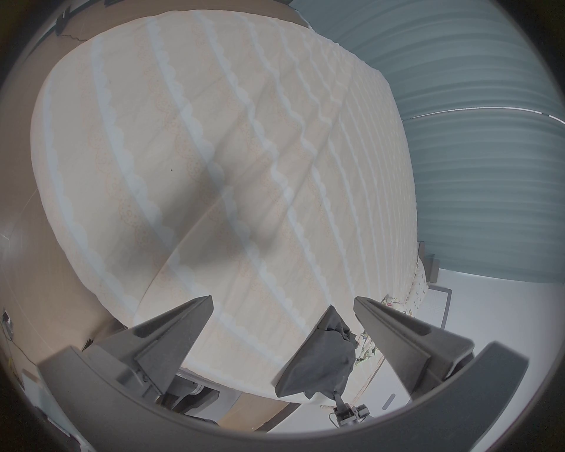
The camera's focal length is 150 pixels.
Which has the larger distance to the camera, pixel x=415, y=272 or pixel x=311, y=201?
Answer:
Pixel x=415, y=272
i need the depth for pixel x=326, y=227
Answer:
25.9 centimetres
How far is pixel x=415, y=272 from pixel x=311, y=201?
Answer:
155.0 centimetres
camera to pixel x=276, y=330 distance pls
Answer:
21.1 centimetres
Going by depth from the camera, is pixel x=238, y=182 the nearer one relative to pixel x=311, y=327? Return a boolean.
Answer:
True
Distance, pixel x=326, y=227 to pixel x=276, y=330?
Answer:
19.0 centimetres
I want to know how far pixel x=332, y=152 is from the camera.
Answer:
25.8 centimetres
